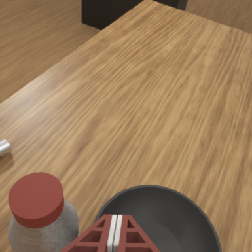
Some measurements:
distance from the bowl located at (x=171, y=233) to the surface at (x=98, y=4)?
(A) 115.9 centimetres
(B) 186.3 centimetres
B
The bowl located at (x=171, y=233) — depth?
(A) 28.5 centimetres
(B) 14.2 centimetres
A
The surface at (x=51, y=41) or the bottle located at (x=40, y=220), which one's closer?
(A) the bottle located at (x=40, y=220)
(B) the surface at (x=51, y=41)
A
Is distance camera to the surface at (x=89, y=107) smaller than 100 centimetres?
(A) No
(B) Yes
B
Tell me which of the surface at (x=58, y=73) and the surface at (x=98, y=4) sits nearer to the lens.
(A) the surface at (x=98, y=4)
(B) the surface at (x=58, y=73)
B
Could you check which is nearer to the camera, the surface at (x=154, y=35) or the surface at (x=1, y=243)?
(A) the surface at (x=1, y=243)
(B) the surface at (x=154, y=35)
A
How much is the distance from the surface at (x=5, y=107) to the bottle located at (x=40, y=220)?
(A) 29.3 centimetres
(B) 48.5 centimetres
A
How far is the surface at (x=5, y=107) from where the picture was taken?
(A) 109.3 centimetres
(B) 55.2 centimetres
(C) 39.3 centimetres
(D) 77.7 centimetres
C
